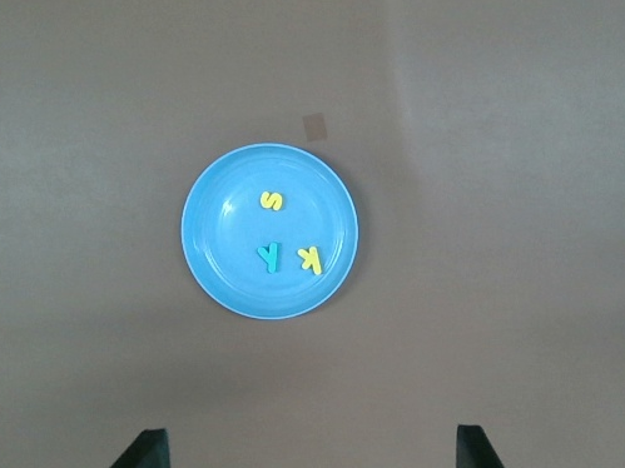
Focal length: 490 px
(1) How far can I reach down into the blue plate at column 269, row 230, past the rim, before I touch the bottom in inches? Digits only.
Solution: 0.7
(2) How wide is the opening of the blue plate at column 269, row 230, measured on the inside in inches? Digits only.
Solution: 7.4
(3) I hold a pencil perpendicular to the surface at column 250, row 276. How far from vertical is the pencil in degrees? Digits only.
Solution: 2
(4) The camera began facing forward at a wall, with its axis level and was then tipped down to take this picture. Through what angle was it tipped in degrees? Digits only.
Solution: 85
